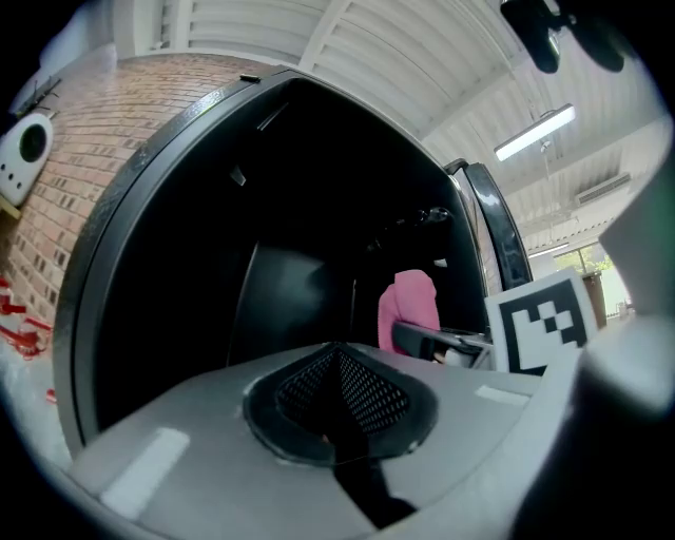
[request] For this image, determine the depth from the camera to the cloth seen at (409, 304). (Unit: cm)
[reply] 17.7
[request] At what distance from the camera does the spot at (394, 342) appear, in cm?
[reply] 17.6
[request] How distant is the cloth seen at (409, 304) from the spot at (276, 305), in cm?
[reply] 27.7
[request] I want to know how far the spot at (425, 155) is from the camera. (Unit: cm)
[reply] 21.0
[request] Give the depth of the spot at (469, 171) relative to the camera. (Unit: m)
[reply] 0.223
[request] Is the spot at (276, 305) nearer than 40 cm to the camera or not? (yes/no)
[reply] Yes.
